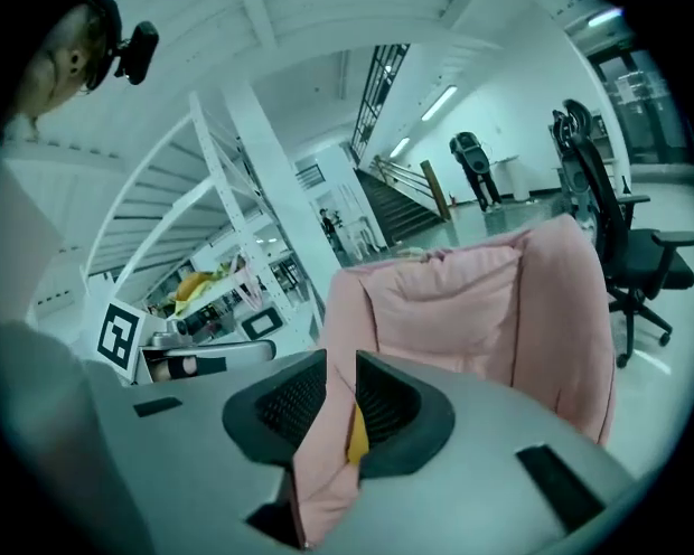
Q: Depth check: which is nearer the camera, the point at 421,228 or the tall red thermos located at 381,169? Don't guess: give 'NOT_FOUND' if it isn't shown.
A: NOT_FOUND
